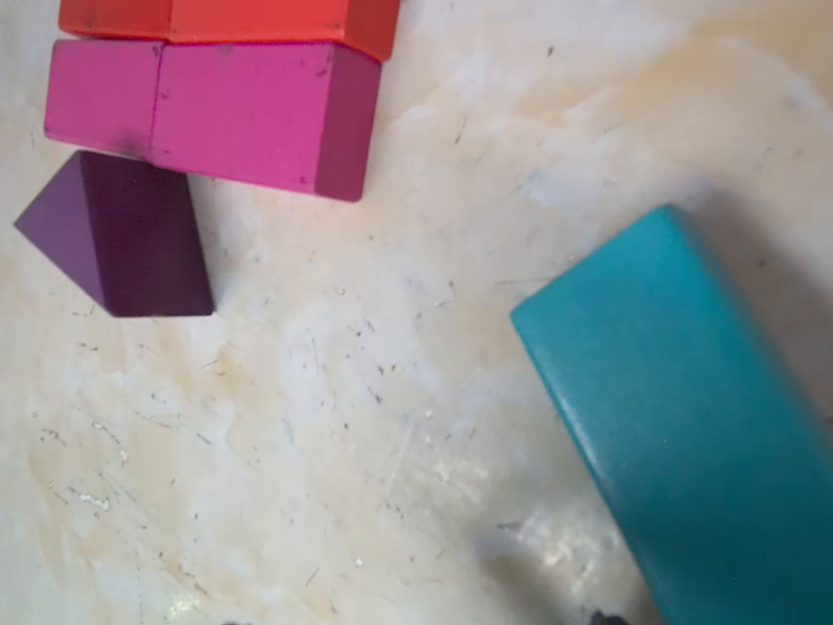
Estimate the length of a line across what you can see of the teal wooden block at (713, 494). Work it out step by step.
Actual size ≈ 3.0 cm
Endpoints: (629, 545), (826, 428)
Size in pixels = sqrt((826 - 629)^2 + (545 - 428)^2) = 229 px
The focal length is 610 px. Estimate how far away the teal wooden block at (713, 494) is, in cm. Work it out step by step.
Depth = focal length * actual size / size in pixels = 610 * 3.0 / 229 = 8.0 cm
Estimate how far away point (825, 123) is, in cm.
8.6
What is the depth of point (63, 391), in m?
0.213
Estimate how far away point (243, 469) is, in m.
0.159
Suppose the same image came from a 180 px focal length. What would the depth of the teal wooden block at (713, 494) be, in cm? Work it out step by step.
Depth = focal length * actual size / size in pixels = 180 * 3.0 / 229 = 2.4 cm
